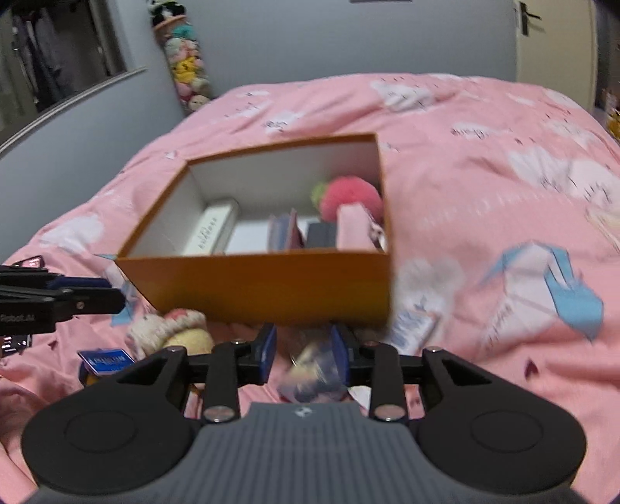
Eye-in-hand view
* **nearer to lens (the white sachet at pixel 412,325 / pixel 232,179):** white sachet at pixel 412,325
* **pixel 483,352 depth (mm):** 178
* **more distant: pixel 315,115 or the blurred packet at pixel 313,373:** pixel 315,115
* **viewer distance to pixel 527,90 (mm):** 826
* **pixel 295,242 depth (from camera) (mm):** 284
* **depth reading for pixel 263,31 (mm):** 1629
